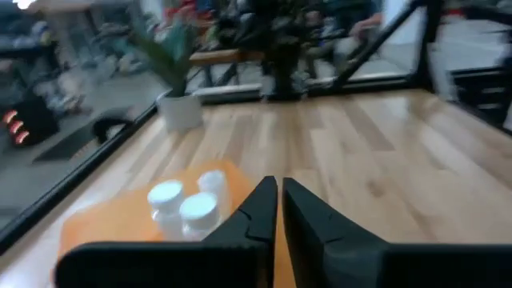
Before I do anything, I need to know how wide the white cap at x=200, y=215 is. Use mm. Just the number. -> 31
